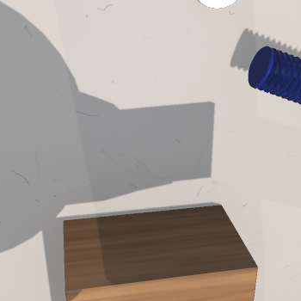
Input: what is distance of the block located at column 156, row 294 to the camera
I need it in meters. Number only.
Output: 0.174
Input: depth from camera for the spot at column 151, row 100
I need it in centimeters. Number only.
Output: 19.3
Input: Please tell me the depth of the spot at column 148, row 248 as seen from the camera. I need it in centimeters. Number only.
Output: 18.9
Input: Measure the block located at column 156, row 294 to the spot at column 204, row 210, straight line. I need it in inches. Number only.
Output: 2.1
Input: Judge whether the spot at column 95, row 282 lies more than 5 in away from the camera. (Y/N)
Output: Y
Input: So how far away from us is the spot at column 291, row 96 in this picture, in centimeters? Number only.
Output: 17.7
